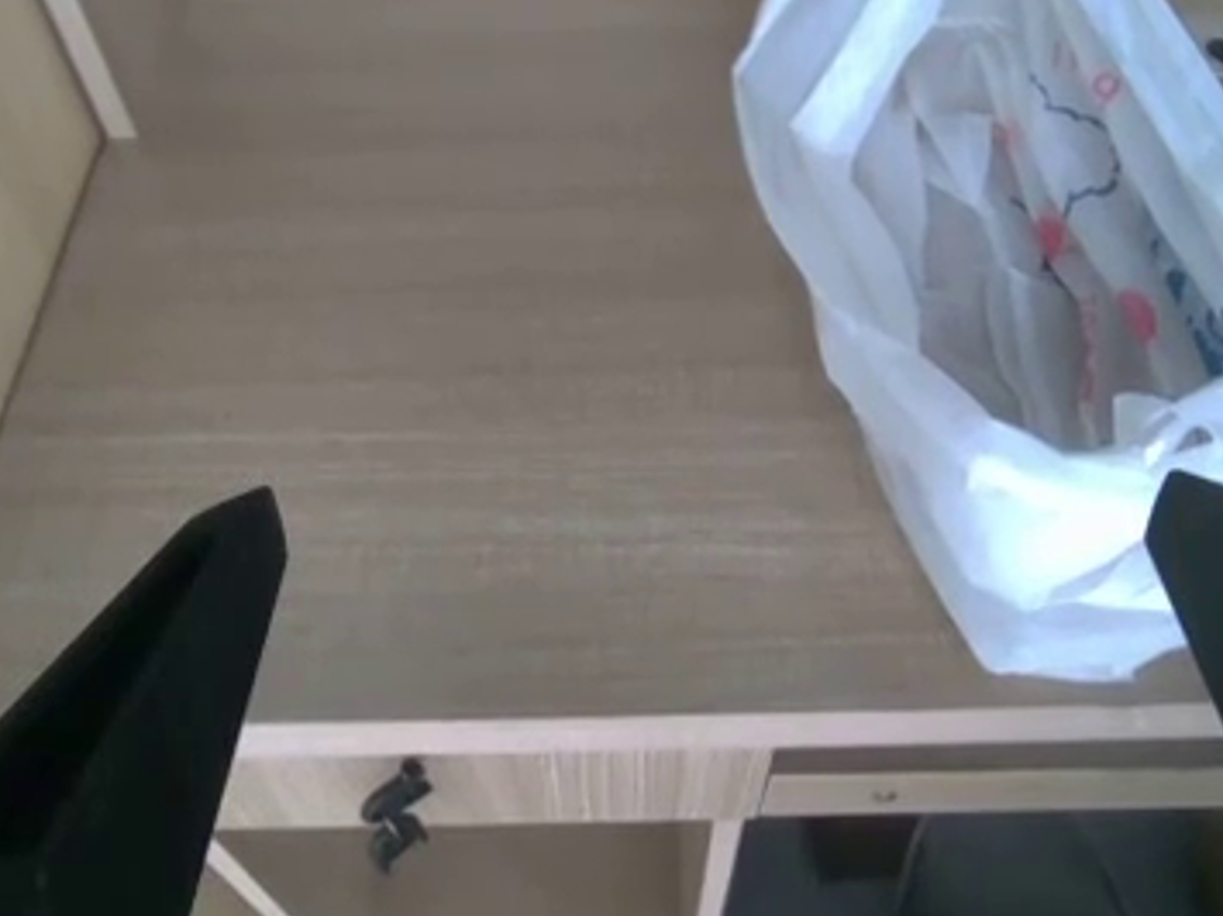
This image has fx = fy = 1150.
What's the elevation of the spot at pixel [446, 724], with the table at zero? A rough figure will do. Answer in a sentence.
Its height is 0 cm.
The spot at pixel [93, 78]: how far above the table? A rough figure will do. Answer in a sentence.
Its height is 4 cm.
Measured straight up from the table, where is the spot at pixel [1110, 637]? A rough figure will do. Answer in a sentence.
It's 4 cm up.
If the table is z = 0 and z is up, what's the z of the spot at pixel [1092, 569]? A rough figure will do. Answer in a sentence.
It's 7 cm up.
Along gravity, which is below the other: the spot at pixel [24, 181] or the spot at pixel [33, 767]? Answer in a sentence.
The spot at pixel [24, 181] is lower.
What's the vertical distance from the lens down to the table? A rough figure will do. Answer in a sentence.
It's 37 cm up.
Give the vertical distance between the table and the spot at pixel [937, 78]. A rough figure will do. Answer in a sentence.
Its height is 3 cm.
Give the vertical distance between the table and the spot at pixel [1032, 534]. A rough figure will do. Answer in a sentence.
It's 9 cm up.
